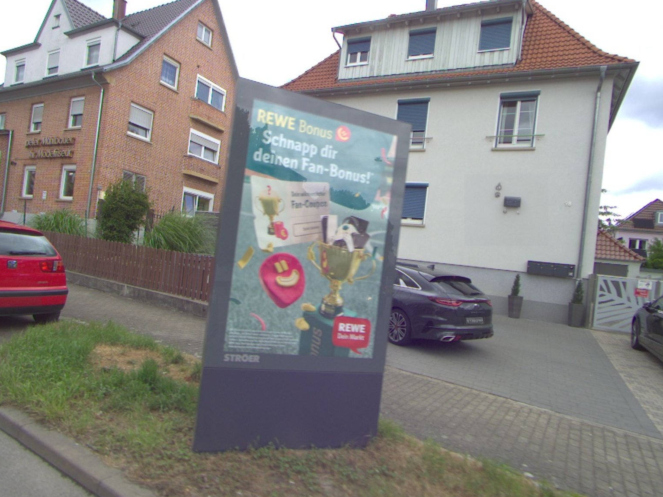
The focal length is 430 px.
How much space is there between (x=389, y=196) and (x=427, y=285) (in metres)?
4.33

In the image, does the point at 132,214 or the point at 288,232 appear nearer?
the point at 288,232

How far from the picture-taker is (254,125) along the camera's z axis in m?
2.97

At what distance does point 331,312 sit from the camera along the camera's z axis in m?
3.14

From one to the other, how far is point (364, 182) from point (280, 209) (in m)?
0.69

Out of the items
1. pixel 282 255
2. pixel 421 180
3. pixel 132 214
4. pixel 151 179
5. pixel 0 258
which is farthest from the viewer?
pixel 151 179

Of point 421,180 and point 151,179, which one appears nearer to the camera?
point 421,180

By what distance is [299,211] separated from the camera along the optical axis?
3.13m

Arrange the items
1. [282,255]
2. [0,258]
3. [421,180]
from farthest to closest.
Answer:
1. [421,180]
2. [0,258]
3. [282,255]

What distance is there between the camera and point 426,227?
570 inches

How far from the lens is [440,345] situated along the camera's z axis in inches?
313

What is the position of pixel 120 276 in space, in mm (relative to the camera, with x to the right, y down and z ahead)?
(-4752, 606, 9573)

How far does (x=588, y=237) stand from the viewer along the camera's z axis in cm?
1238

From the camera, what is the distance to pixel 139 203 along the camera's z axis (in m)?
11.8

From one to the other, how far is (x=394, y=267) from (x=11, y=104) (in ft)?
91.5

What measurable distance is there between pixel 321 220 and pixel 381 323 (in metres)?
0.90

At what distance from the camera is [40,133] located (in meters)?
21.5

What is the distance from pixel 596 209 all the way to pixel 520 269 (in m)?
2.60

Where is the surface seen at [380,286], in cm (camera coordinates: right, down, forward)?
(39, 29, 333)

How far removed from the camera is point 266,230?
3.03 metres

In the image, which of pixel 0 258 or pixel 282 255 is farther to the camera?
pixel 0 258

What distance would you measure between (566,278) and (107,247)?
1242 cm

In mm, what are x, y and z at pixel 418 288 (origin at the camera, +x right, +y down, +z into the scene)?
(1534, 684, 7461)
